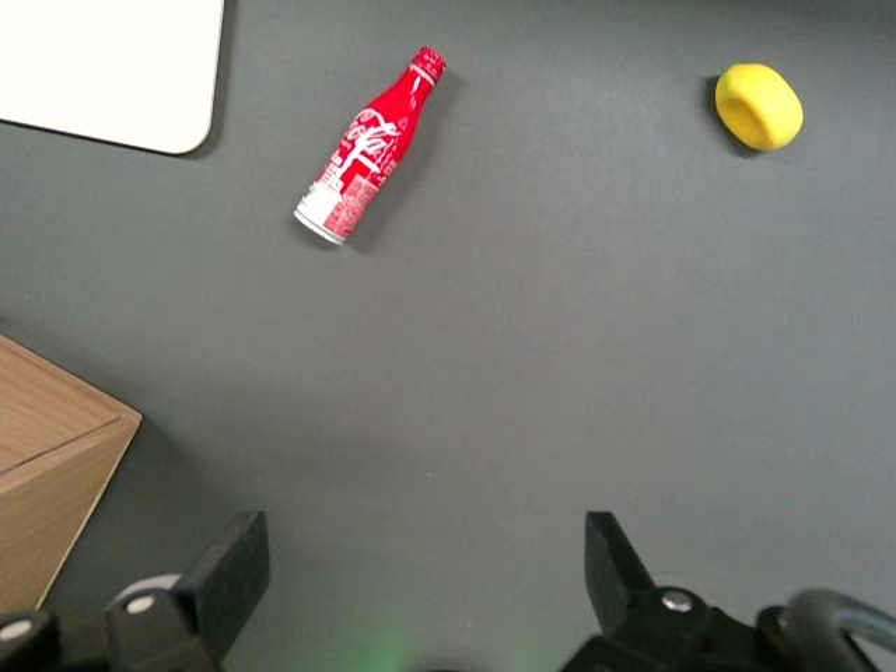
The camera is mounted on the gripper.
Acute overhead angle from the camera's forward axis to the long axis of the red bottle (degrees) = 37 deg
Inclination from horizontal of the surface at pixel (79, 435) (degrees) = 90 deg
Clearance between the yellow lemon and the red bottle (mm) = 246 mm
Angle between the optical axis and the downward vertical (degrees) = 9 deg
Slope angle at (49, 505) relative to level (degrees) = 89 deg
